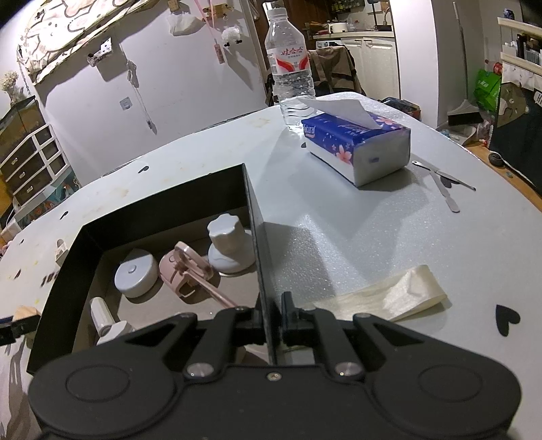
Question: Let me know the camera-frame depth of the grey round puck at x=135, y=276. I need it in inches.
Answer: 8.5 in or so.

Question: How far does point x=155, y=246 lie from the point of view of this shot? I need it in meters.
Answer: Estimated at 0.249 m.

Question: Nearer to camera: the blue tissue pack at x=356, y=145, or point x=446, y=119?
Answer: The blue tissue pack at x=356, y=145, I think.

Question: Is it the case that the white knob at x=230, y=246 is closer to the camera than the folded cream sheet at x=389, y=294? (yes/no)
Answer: No

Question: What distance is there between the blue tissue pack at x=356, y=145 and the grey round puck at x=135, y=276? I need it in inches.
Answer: approx 9.9 in

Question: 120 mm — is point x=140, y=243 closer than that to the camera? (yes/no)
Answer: No

